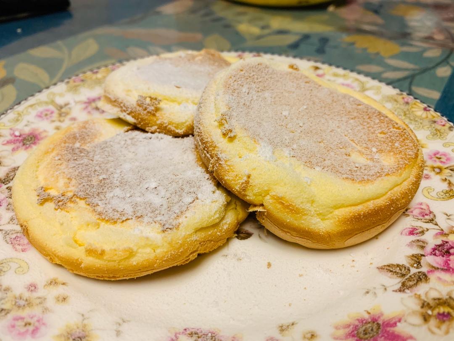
**Give me the depth of the fluffy pancake at (121,201).
A) 124 millimeters
B) 223 millimeters
C) 398 millimeters**
B

**Along its longest axis, how long is the fluffy pancake at (121,201)?
A) 63 millimeters
B) 100 millimeters**
B

